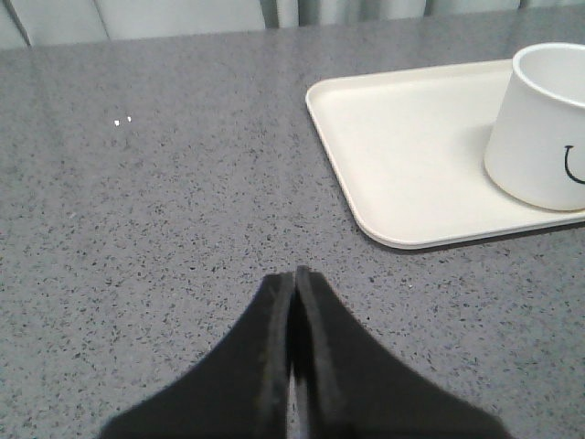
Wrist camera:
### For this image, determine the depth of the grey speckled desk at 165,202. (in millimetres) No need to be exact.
336 millimeters

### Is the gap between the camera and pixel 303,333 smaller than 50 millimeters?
nope

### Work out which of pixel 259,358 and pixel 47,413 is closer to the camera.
pixel 259,358

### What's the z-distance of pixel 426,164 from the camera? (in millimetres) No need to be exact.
366 millimeters

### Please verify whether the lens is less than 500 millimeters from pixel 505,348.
yep

